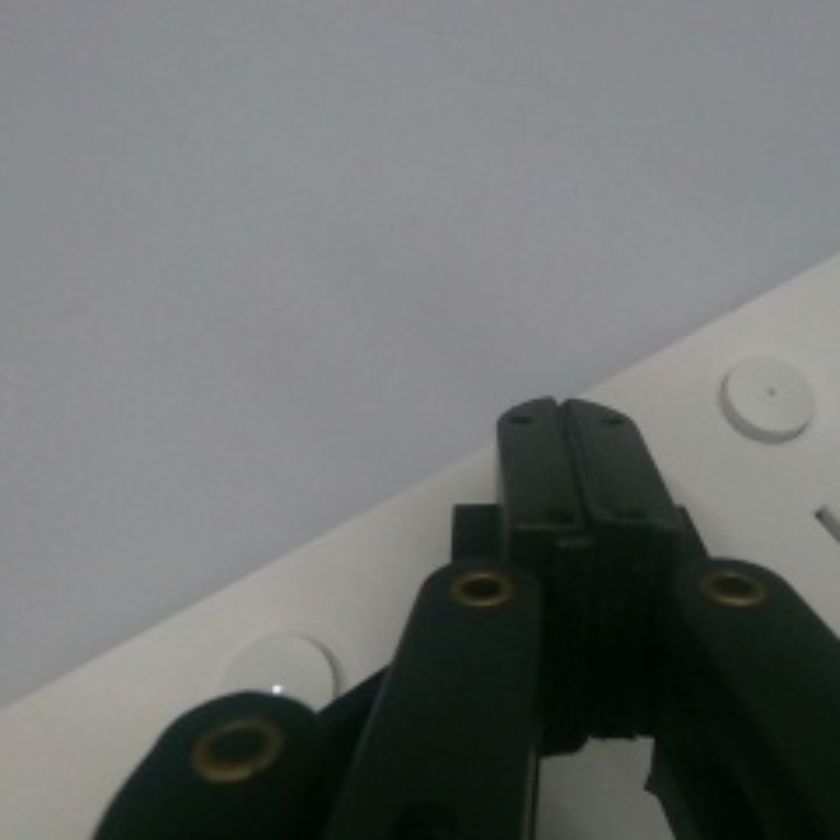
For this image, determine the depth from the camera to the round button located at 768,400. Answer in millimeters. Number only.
114
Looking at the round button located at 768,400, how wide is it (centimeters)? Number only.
1.3
